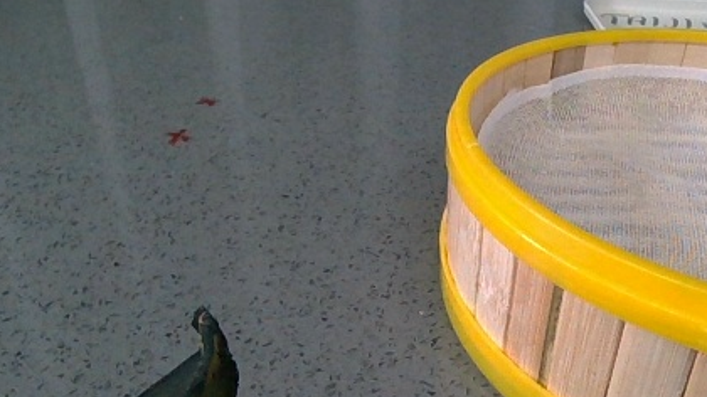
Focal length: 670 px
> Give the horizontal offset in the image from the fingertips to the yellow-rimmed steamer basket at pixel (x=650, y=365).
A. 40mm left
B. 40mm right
B
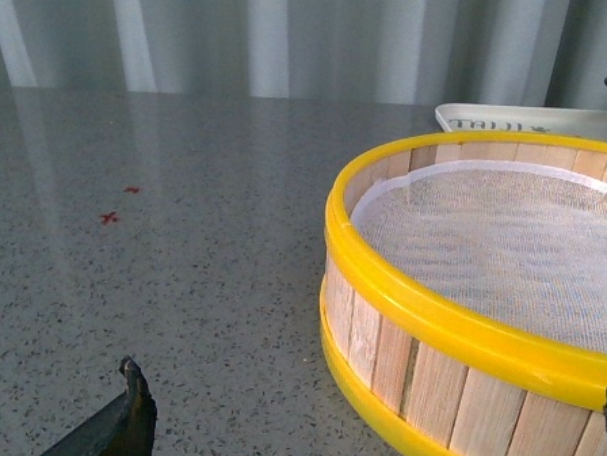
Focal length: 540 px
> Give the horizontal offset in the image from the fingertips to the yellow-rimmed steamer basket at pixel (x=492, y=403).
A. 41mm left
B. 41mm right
B
